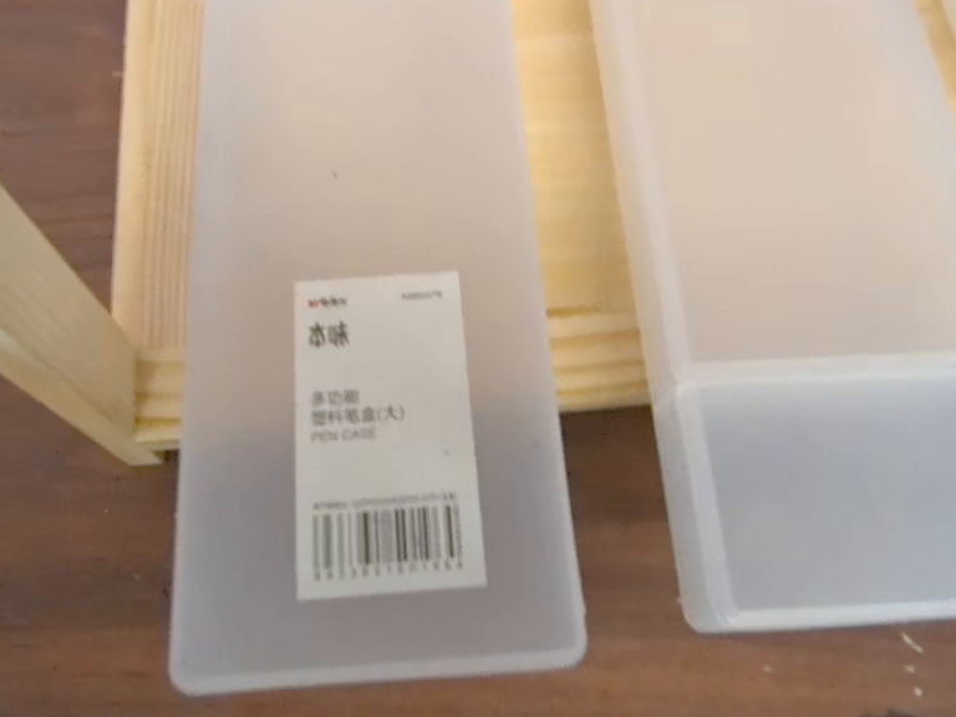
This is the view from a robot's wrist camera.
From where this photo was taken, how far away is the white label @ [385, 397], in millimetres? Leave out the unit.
157
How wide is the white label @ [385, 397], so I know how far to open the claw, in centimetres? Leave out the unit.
3.2
